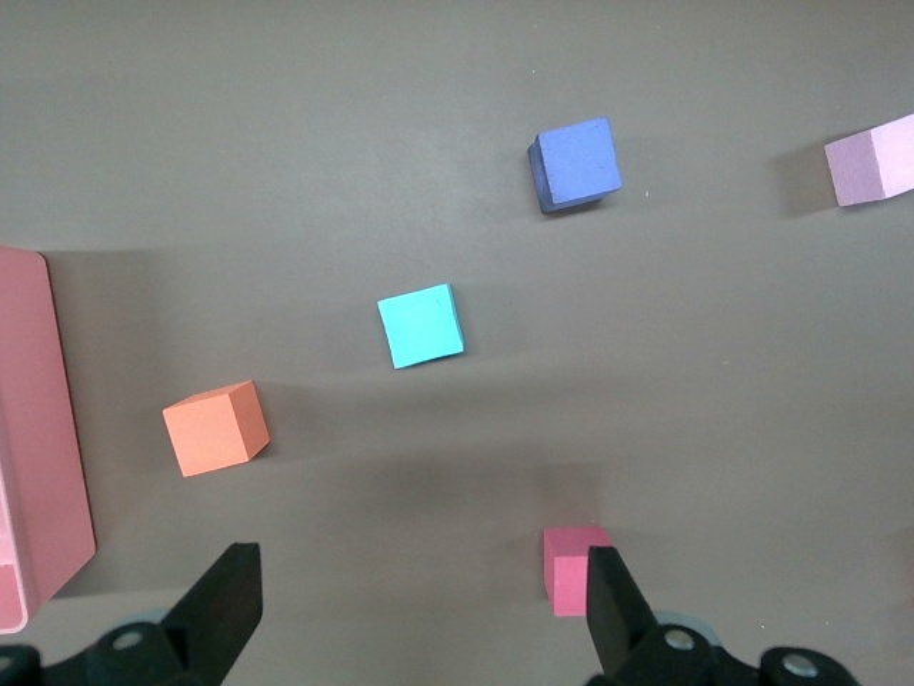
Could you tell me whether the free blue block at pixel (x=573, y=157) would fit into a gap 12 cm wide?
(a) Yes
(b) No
a
